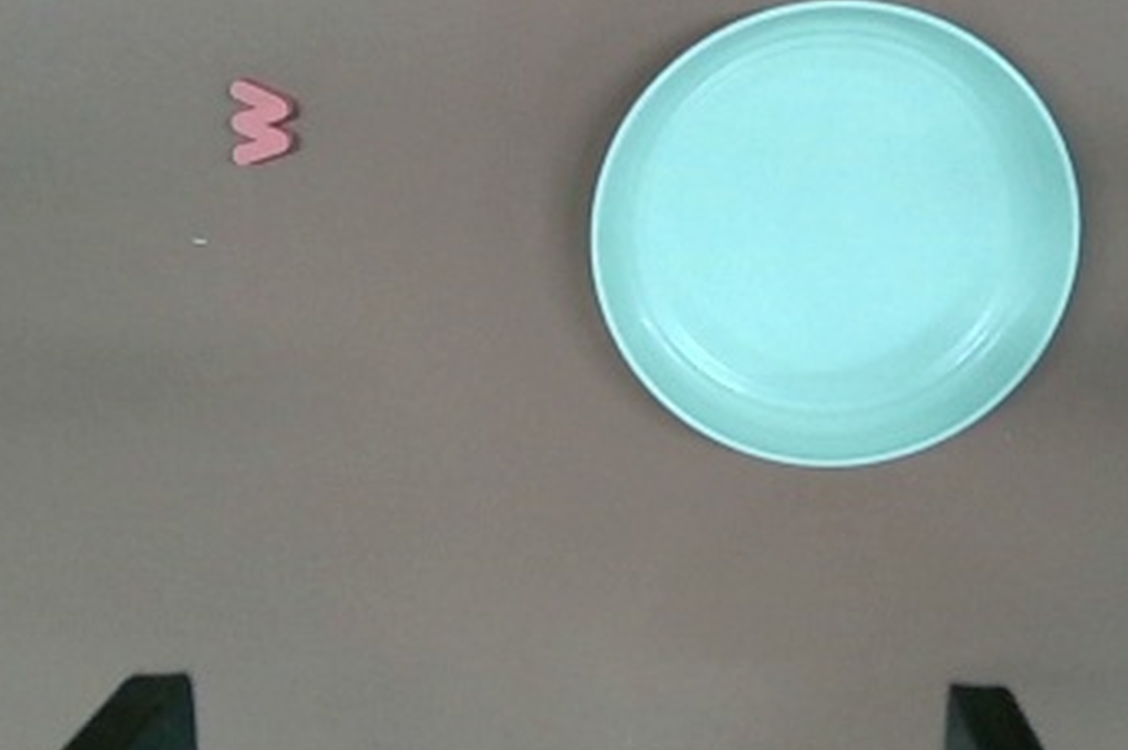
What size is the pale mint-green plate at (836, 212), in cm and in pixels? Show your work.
Actual size ≈ 19.6 cm
Edges: (593, 233), (1077, 233)
Apparent size = 1077 - 593 = 484 px
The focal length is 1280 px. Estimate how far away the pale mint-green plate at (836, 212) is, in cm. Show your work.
Distance from the camera = focal length · actual size / apparent size = 1280 · 19.6 / 484 = 51.8 cm
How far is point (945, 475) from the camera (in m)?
0.574
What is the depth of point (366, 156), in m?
0.541
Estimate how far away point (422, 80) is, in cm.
53.0
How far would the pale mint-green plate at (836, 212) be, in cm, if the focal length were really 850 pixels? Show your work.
Distance from the camera = focal length · actual size / apparent size = 850 · 19.6 / 484 = 34.4 cm
